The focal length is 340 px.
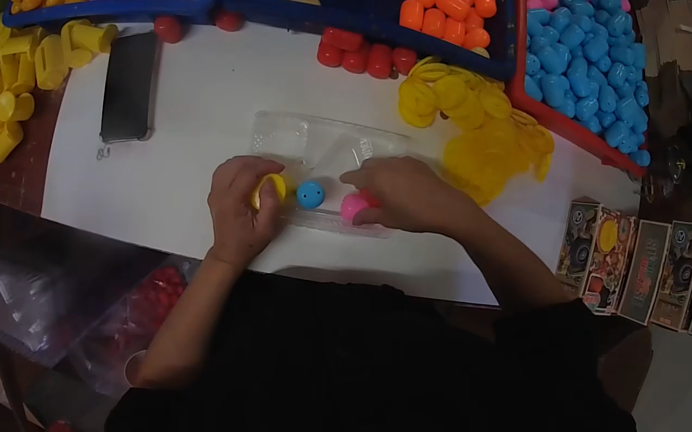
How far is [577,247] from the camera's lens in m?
0.454

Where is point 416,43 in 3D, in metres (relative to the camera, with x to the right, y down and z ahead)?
(0.088, -0.215, 0.373)

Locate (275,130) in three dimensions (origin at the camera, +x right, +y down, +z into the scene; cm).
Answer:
(-8.4, -10.1, 38.2)

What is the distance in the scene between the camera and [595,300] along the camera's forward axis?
17.06 inches

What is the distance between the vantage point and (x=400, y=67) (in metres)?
0.394

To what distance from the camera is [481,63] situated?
374mm

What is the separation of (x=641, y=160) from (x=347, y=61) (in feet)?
1.785

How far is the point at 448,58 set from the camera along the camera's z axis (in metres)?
0.376

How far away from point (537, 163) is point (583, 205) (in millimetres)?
118

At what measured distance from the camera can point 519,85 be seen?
37.3 centimetres

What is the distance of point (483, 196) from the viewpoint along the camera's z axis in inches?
17.02

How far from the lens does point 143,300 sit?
0.922 m

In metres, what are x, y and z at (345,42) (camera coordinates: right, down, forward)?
(-0.001, -0.200, 0.348)

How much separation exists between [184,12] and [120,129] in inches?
6.52

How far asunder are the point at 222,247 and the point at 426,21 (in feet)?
1.276

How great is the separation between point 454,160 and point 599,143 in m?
0.267

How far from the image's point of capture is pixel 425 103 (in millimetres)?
399
